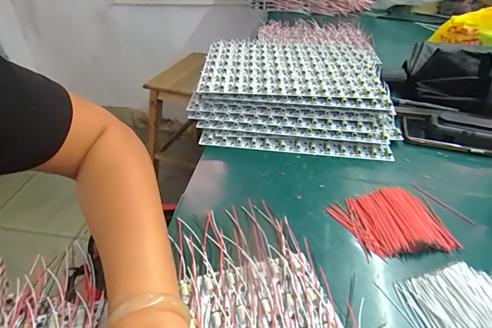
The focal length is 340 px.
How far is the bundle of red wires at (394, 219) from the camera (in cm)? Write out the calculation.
Opposite edges: (326, 209), (461, 248)
Physical size ≈ 16.4 cm
Size in pixels = √((461 − 326)² + (248 − 209)²) = 141 px
Depth = focal length × physical size / size in pixels = 340 × 16.4 / 141 = 39.5 cm
